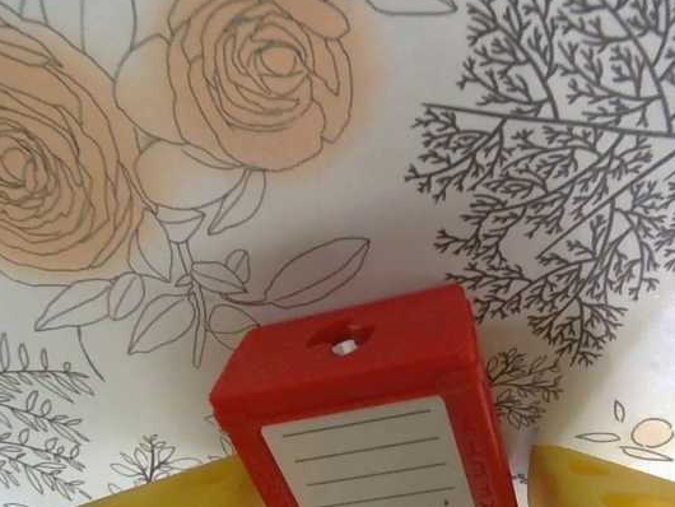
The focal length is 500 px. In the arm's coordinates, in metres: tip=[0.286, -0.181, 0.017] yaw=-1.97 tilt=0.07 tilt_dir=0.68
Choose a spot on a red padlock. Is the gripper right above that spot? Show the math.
Red padlock: pixel (371, 457)
Spot straight below the gripper: (398, 472)
Offset right in the image ≈ -0.002 m
Offset up in the image ≈ 0.021 m
Image right, in the arm's axes = (cos(yaw), sin(yaw)) = (cos(-1.97), sin(-1.97)) = (-0.389, -0.921)
Image up, in the arm's axes = (-sin(yaw), cos(yaw)) = (0.921, -0.389)
Move = offset right × image right + offset up × image up = -0.002 × (-0.389, -0.921) + 0.021 × (0.921, -0.389) = (0.020, -0.006) m
Goal = tip + move = (0.286, -0.181) + (0.020, -0.006) = (0.306, -0.187) m
Length of the move = √(0.020² + (-0.006)²) = 0.021 m
Lined up (within 0.02 m)? 0.021 ≥ 0.02, so no
